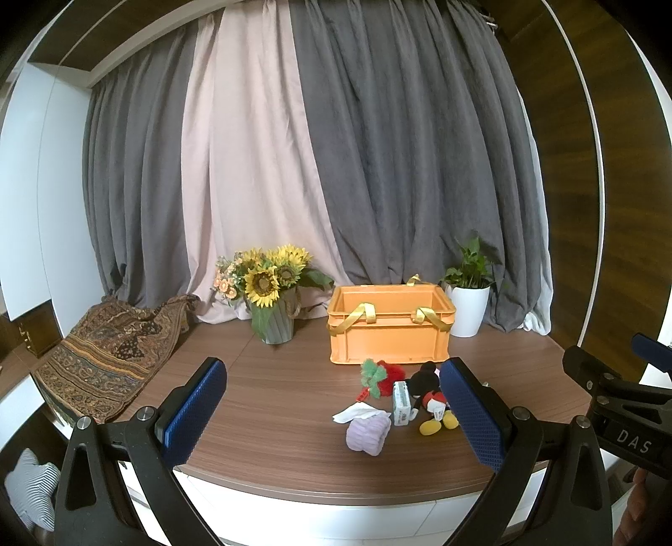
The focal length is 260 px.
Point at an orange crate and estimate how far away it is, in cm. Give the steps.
Pixel: (390, 323)
Edge pixels: (327, 325), (452, 323)
Apparent size = √((452 - 327)² + (325 - 323)²) = 125 px
Real size ≈ 28.0 cm
Distance from the camera = focal length · real size / apparent size = 260 · 28.0 / 125 = 58.2 cm
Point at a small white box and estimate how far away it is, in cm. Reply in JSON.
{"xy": [400, 391], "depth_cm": 42.9}
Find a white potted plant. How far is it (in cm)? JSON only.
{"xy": [467, 283], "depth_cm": 66.7}
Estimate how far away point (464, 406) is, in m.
0.083
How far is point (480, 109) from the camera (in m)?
0.535
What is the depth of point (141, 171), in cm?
67.9
